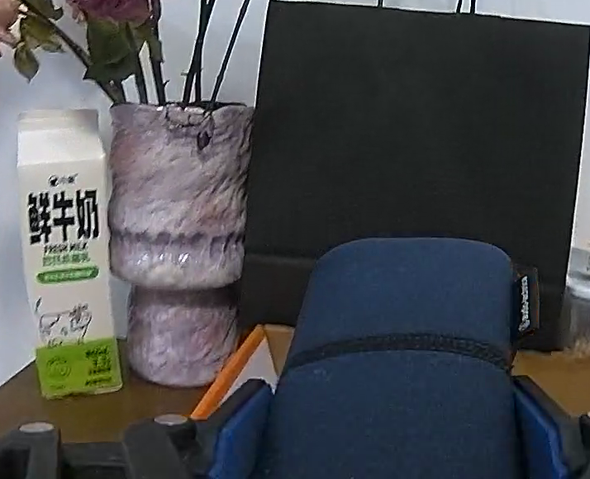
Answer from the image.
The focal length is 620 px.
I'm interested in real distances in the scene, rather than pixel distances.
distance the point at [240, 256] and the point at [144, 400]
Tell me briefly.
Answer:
I get 0.147 m.
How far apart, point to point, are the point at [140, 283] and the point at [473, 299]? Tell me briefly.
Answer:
~0.391 m
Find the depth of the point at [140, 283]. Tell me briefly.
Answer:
About 0.494 m from the camera.
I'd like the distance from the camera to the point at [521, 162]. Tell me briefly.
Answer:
Roughly 0.431 m from the viewpoint.
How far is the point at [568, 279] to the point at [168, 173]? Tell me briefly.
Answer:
Roughly 0.328 m.
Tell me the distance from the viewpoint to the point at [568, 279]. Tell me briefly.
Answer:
The point at [568, 279] sits about 0.460 m away.
